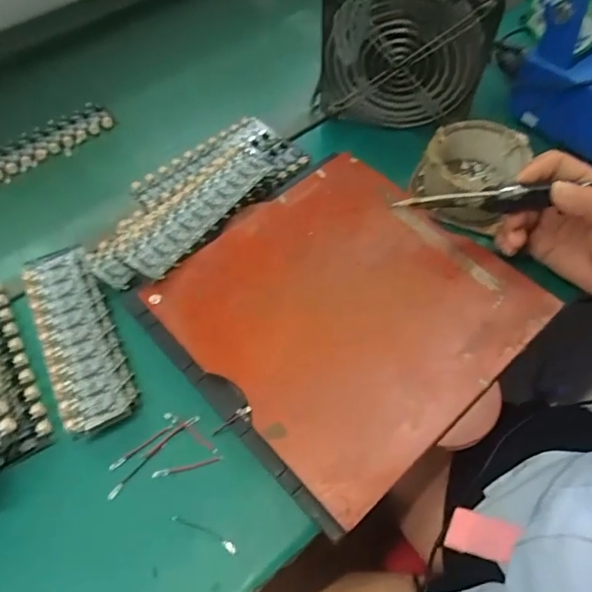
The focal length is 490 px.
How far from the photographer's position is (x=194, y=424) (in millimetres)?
360

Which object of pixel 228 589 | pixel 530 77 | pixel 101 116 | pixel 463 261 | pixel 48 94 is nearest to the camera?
pixel 228 589

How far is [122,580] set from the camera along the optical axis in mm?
311

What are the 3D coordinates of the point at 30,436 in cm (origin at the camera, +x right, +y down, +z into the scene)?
(-19.4, 10.3, 35.9)

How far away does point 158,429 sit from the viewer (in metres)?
0.360

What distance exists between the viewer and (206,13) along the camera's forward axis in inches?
27.26

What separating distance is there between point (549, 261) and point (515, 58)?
21.9 centimetres

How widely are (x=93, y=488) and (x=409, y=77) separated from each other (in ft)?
1.434

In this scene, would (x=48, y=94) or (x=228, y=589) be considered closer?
(x=228, y=589)

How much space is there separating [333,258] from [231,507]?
0.200 m

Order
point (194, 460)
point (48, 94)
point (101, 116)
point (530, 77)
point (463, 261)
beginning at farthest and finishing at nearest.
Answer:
point (48, 94), point (101, 116), point (530, 77), point (463, 261), point (194, 460)

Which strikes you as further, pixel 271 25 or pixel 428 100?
pixel 271 25

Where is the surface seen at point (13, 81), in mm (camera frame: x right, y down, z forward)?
(-354, -268, 625)

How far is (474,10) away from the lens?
403 millimetres

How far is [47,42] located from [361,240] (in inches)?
19.93

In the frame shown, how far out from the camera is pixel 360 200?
429mm

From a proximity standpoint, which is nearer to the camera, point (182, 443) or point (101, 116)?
point (182, 443)

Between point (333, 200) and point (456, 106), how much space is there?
0.168 meters

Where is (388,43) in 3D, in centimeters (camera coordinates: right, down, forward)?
(8.2, -22.5, 44.5)

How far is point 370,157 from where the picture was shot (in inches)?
20.33

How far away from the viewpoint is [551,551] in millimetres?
249

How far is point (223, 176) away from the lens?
444 millimetres

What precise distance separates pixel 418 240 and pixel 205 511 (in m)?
0.258
